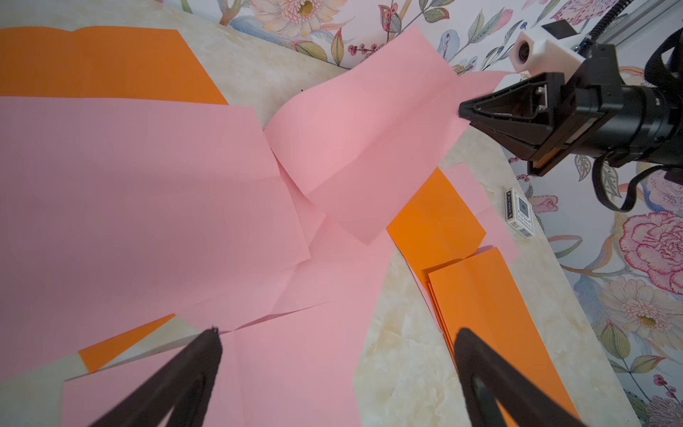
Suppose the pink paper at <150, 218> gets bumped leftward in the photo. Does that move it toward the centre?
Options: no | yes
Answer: no
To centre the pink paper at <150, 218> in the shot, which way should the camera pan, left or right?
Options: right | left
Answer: left
